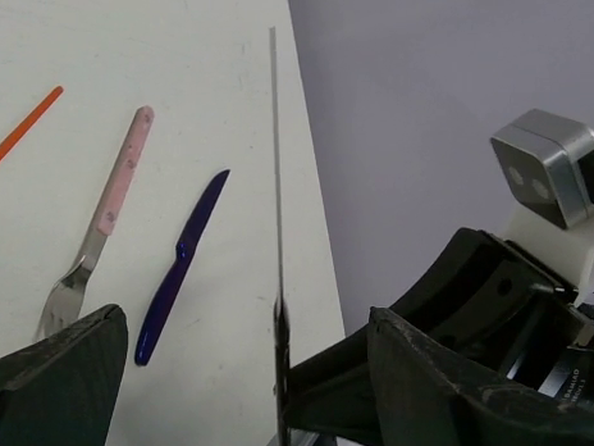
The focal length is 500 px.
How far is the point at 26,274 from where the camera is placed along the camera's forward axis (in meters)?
0.27

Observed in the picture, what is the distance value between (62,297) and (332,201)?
21.25 inches

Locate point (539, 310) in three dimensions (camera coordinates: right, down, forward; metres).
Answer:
(0.096, 0.035, 0.203)

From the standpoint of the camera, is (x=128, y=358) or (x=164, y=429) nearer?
(x=128, y=358)

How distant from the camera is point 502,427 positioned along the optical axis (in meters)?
0.06

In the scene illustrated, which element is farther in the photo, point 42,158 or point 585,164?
point 42,158

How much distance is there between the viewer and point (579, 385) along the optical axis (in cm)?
22.5

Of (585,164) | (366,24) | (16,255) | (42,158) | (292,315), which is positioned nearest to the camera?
(585,164)

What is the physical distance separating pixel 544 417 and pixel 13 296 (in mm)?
271

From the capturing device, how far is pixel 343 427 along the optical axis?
0.738 ft

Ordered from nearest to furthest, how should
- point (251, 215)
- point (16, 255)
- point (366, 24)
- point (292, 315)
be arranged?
point (16, 255) → point (251, 215) → point (292, 315) → point (366, 24)

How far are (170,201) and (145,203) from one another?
0.03 meters

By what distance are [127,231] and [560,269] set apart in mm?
269

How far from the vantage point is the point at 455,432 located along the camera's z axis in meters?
0.08

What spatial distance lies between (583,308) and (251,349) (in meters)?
0.33

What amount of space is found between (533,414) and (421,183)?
68.8 cm

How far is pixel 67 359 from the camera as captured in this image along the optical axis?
10.1 centimetres

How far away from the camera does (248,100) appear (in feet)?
1.82

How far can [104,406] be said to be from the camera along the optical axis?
0.402 ft

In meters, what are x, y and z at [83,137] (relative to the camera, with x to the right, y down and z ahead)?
(-0.141, -0.056, 0.327)

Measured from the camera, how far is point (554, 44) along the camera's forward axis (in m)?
0.66

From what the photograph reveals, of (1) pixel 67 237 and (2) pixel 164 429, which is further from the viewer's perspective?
(2) pixel 164 429

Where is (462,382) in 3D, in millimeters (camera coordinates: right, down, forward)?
(29, 28, 87)
